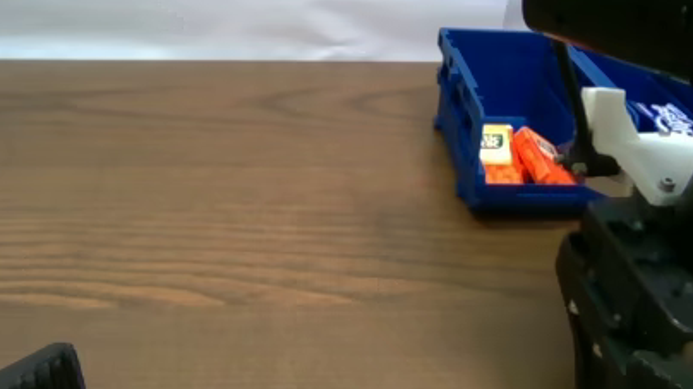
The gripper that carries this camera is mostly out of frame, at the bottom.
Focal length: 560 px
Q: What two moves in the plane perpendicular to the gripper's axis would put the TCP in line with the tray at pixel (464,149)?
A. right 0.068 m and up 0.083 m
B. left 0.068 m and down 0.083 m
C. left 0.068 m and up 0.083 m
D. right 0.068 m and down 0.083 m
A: D
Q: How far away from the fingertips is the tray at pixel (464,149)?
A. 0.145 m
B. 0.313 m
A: B
